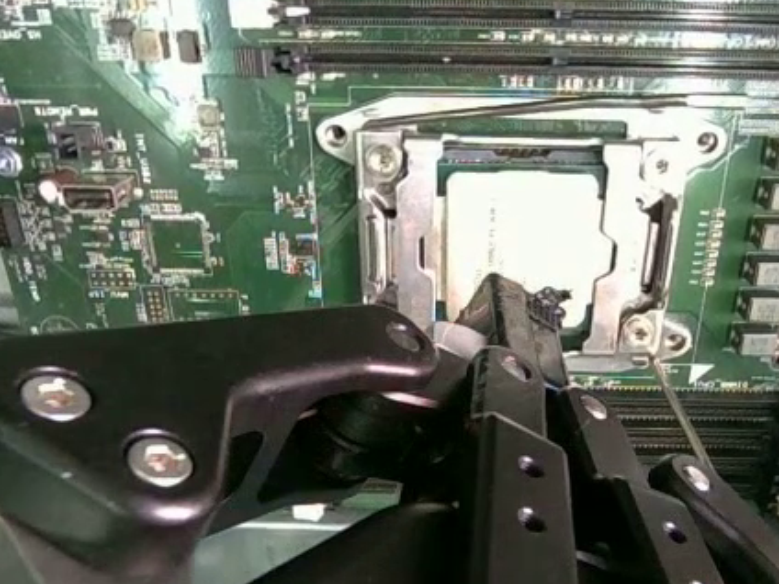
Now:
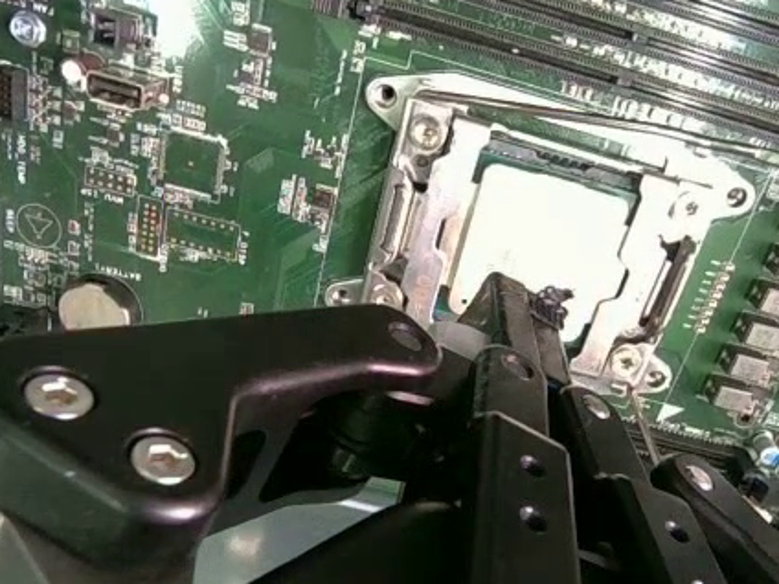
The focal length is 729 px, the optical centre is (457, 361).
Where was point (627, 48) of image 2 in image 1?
[555, 27]
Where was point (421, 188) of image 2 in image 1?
[392, 213]
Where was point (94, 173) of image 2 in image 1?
[96, 276]
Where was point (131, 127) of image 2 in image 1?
[117, 226]
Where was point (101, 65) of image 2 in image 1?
[75, 176]
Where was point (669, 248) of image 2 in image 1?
[651, 211]
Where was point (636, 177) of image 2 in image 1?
[598, 149]
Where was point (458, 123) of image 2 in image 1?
[409, 144]
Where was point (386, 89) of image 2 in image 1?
[335, 128]
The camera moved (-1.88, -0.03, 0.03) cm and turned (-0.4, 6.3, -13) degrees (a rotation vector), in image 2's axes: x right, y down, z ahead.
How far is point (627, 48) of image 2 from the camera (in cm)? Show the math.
In image 1: (555, 27)
Lens distortion: small
Without the rotation = (555, 27) rotated by (0.4, -6.3, 13) degrees = (547, 47)
Parallax in x = 547 - 627 = -80 px
Pixels from centre = 547 - 457 = 90 px
Depth = (focal length * move right - pixels from centre * move ahead) / parallax = (729 * (-1.88) - 90 * 0.03) / (-80) = (-1370.52 - 2.7) / (-80) = -1373.22 / (-80) = 17.2 cm
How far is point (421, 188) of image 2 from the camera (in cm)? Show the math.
In image 1: (392, 213)
Lens distortion: small
Without the rotation = (392, 213) rotated by (0.4, -6.3, 13) degrees = (347, 186)
Parallax in x = 347 - 421 = -74 px
Pixels from centre = 347 - 457 = -110 px
Depth = (focal length * move right - pixels from centre * move ahead) / parallax = (729 * (-1.88) - (-110) * 0.03) / (-74) = (-1370.52 - (-3.3)) / (-74) = -1367.22 / (-74) = 18.5 cm
